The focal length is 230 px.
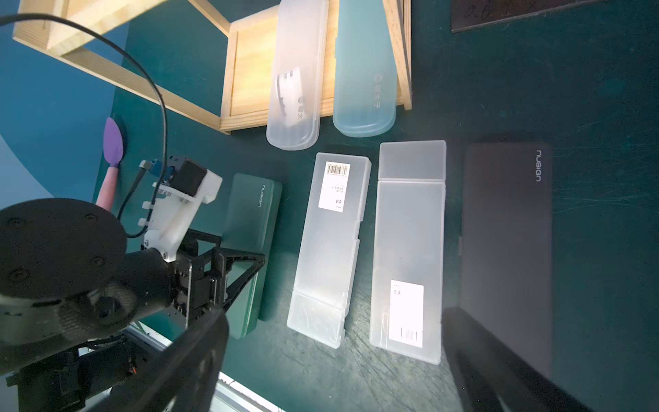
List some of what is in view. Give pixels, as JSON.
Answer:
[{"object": "clear case", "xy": [294, 81]}]

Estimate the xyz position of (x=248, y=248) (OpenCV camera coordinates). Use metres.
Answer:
(-0.113, 0.067, 0.327)

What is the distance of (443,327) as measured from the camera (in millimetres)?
97

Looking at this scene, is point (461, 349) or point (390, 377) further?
point (390, 377)

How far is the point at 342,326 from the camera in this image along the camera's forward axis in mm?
273

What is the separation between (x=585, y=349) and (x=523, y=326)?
5.4 centimetres

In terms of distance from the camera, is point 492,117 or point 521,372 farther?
point 492,117

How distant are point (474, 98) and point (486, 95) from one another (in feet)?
0.04

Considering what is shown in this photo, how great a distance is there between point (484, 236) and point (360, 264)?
0.14 m

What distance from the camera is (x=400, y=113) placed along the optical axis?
0.964 ft

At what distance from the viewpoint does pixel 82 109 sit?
0.54 m

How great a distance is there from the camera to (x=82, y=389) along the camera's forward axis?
0.36m

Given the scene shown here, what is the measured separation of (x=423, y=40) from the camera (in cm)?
29.4

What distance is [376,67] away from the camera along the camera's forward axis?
271 millimetres

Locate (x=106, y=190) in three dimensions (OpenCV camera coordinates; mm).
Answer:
(-483, -16, 500)

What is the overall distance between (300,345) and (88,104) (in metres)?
0.70

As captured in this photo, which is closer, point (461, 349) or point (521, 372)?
point (521, 372)

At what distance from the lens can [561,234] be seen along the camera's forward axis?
21.9 cm
